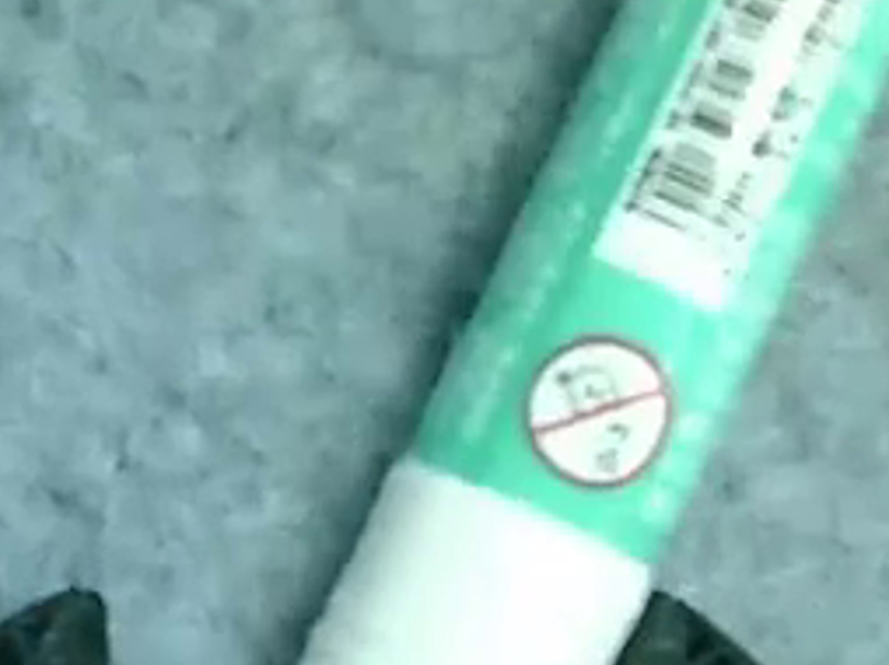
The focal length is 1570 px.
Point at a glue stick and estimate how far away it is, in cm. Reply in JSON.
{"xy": [488, 593], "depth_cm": 10.9}
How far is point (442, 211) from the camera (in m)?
0.124
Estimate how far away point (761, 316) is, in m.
0.113
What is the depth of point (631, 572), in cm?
11.1
